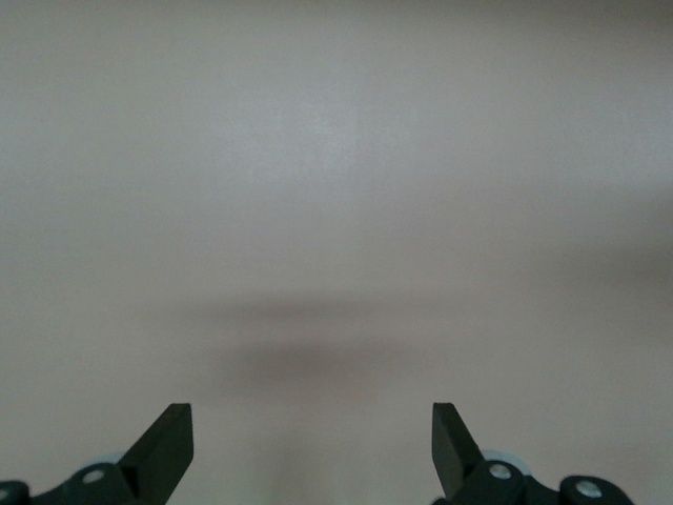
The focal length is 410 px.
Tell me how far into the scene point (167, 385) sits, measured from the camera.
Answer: approx. 22.7 in
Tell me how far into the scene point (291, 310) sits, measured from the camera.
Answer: approx. 22.7 in
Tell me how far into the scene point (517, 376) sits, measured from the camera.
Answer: approx. 23.8 in
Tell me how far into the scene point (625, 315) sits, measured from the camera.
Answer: approx. 23.7 in
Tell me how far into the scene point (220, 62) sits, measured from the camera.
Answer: approx. 21.0 in
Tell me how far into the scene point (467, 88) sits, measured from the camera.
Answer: approx. 21.6 in
